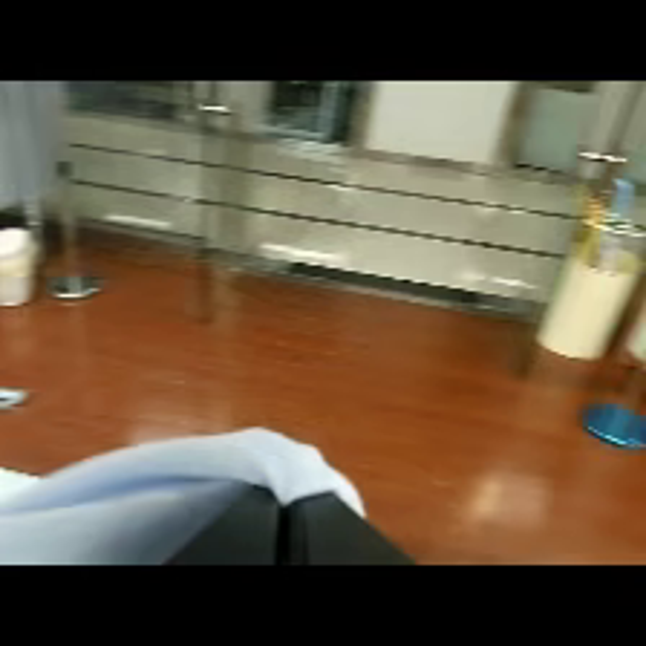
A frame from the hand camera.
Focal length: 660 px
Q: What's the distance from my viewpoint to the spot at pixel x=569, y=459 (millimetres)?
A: about 1074 millimetres
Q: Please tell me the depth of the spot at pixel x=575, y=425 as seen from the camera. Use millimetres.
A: about 1149 millimetres
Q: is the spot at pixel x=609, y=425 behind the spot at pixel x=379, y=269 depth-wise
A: no
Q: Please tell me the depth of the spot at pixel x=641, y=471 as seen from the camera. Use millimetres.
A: about 1062 millimetres
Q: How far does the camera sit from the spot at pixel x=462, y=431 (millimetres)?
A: about 1122 millimetres
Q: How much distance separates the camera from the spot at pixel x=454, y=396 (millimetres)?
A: about 1199 millimetres
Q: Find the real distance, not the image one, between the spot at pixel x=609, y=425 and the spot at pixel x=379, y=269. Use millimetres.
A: about 615 millimetres
